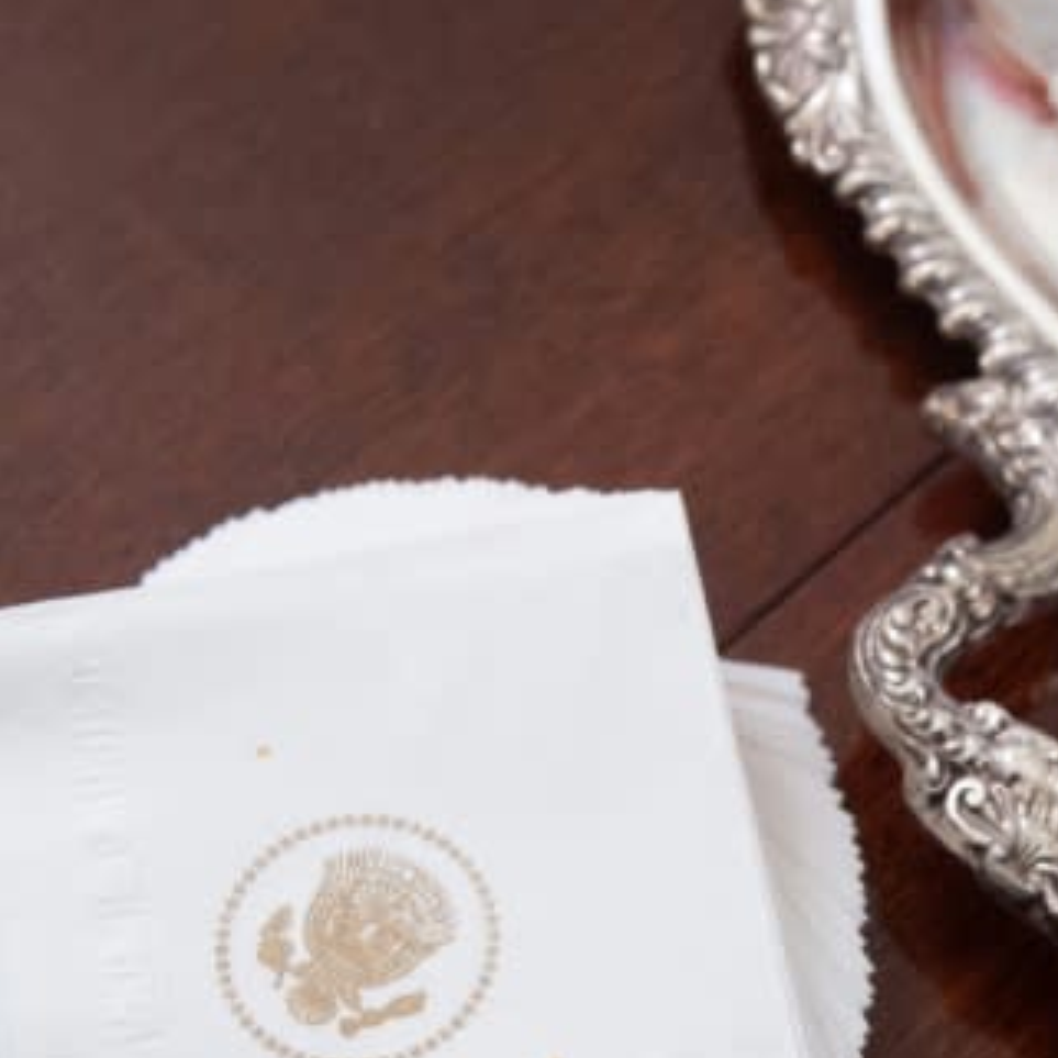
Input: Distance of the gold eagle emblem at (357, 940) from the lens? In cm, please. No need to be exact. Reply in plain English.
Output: It's about 55 cm away.
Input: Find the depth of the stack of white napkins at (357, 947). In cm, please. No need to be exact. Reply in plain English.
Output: The camera is 55 cm from the stack of white napkins at (357, 947).
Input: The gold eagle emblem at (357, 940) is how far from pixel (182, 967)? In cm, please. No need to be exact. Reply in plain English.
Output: About 3 cm, straight-line.
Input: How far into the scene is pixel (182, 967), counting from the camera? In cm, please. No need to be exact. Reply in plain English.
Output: Maybe 54 cm.
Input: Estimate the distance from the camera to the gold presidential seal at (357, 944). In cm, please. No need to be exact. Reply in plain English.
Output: Somewhere near 55 cm.
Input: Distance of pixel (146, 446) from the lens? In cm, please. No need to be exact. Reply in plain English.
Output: Depth: 62 cm.
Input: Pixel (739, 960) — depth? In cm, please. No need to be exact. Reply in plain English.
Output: 55 cm from the camera.
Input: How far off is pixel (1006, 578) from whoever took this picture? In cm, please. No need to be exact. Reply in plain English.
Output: Depth: 60 cm.
